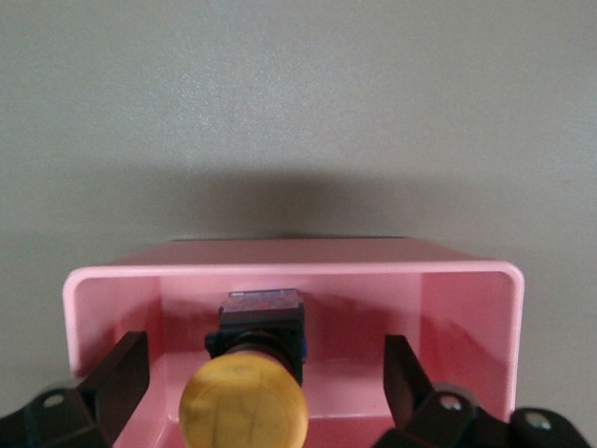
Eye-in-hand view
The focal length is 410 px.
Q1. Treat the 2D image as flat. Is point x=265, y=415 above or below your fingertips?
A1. below

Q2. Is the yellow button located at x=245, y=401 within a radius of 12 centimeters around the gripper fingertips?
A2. yes

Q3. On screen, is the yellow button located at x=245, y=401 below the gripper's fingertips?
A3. yes

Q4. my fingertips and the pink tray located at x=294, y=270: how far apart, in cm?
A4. 5.2 centimeters

